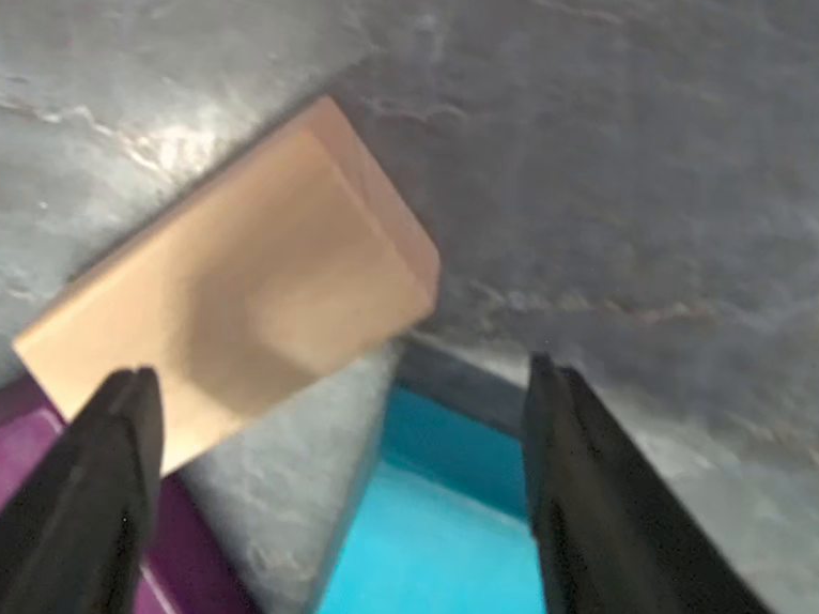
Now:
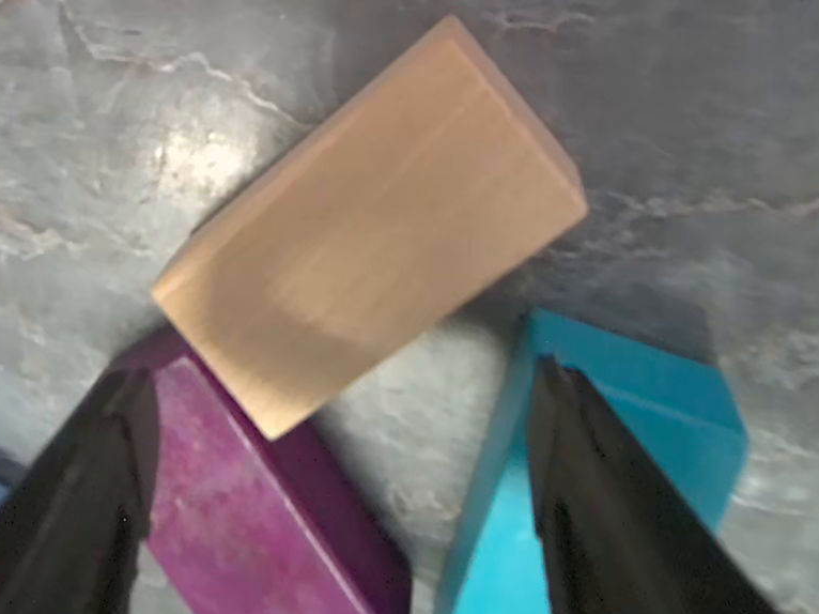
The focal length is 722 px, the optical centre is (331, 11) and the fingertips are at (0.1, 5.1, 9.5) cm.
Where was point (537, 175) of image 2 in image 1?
[402, 259]
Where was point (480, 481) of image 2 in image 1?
[334, 545]
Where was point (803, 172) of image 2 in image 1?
[656, 281]
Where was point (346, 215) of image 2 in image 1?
[217, 278]
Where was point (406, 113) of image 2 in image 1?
[280, 187]
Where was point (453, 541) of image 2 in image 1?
[308, 601]
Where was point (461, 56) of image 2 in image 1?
[334, 136]
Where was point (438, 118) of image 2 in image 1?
[310, 194]
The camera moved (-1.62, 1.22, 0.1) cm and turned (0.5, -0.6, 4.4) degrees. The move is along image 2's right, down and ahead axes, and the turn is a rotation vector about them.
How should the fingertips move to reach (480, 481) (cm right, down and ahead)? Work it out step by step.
Match in image 1: (334, 545)
Lens distortion: small
Corrected for the turn = (334, 545) rotated by (-0.5, 0.6, -4.4) degrees = (383, 553)
Disparity in x = 383 - 480 = -97 px
Pixels from centre = 383 - 331 = 52 px
Depth = (focal length * move right - pixels from centre * move ahead) / disparity = (722 * (-1.62) - 52 * 0.1) / (-97) = (-1169.64 - 5.2) / (-97) = -1174.84 / (-97) = 12.1 cm
Right of the camera ≈ 2.5 cm
Down from the camera ≈ 7.3 cm
From the fingertips = (right, down, depth) - fingertips = (2.5, 7.3, 12.1) - (0.1, 5.1, 9.5) = (2.4, 2.2, 2.6) cm
Between the fingers? no
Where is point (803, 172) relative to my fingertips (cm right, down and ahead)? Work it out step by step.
Match in image 1: (656, 281)
Lens distortion: small
Corrected for the turn = (656, 281) rotated by (-0.5, 0.6, -4.4) degrees = (686, 263)
Disparity in x = 686 - 803 = -117 px
Pixels from centre = 686 - 331 = 355 px
Depth = (focal length * move right - pixels from centre * move ahead) / disparity = (722 * (-1.62) - 355 * 0.1) / (-117) = (-1169.64 - 35.5) / (-117) = -1205.14 / (-117) = 10.3 cm
Right of the camera = (x - centre x) * depth / focal length = (803 - 331) * 10.3 / 722 = 6.7 cm
Down from the camera = (y - centre y) * depth / focal length = (172 - 11) * 10.3 / 722 = 2.3 cm
From the fingertips = (right, down, depth) - fingertips = (6.7, 2.3, 10.3) - (0.1, 5.1, 9.5) = (6.6, -2.8, 0.8) cm
Between the fingers? no
